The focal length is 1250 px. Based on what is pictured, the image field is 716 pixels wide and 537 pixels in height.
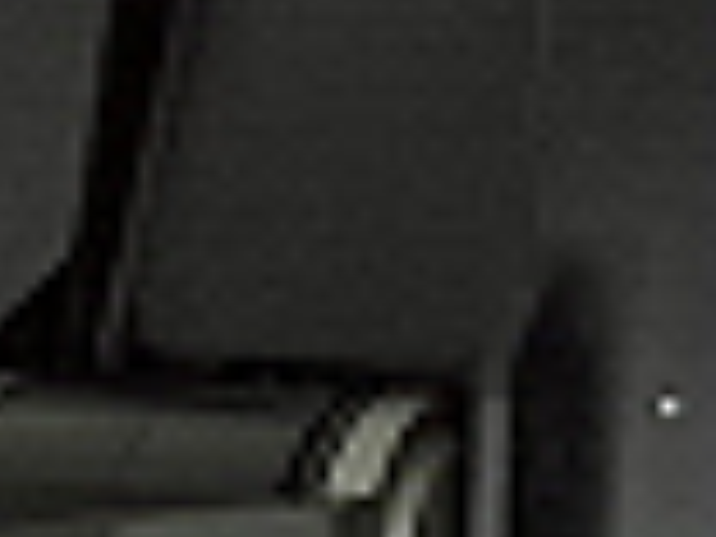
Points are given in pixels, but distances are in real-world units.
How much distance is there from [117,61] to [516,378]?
0.231 meters

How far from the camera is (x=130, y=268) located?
1.770ft

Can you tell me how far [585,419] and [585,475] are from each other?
18 millimetres

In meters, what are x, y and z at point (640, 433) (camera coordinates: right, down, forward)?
(0.093, 0.054, 0.398)

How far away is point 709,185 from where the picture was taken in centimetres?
40.9

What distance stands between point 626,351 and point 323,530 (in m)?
0.128

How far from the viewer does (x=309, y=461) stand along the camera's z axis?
0.361 m

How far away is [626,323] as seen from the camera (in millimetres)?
408

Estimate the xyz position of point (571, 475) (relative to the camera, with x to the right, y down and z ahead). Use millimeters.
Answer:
(70, 68, 402)

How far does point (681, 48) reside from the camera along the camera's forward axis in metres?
0.421

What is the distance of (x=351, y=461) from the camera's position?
1.176ft

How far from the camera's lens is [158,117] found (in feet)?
1.815

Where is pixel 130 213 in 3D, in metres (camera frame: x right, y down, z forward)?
(-0.090, -0.023, 0.542)

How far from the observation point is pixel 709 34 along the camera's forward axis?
0.419m

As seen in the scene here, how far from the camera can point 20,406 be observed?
0.417 metres
